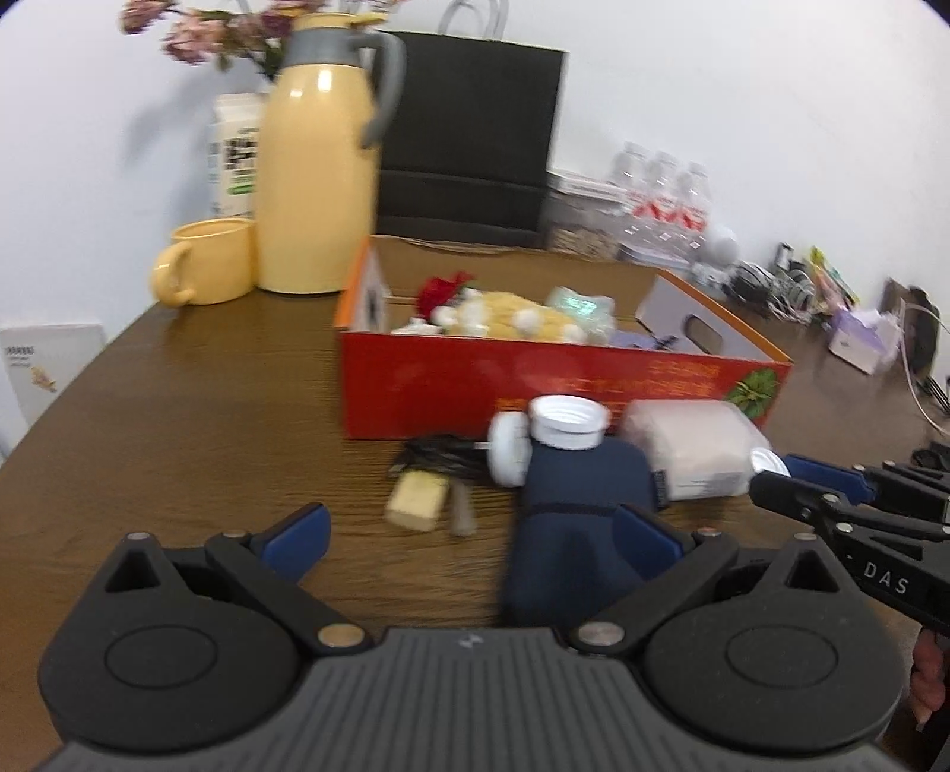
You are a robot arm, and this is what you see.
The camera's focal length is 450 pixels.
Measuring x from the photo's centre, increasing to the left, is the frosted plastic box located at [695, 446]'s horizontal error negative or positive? negative
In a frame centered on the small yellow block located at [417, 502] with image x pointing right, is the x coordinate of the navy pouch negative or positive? positive
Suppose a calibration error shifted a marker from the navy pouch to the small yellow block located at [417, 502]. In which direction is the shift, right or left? left
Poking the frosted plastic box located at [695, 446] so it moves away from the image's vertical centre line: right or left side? left
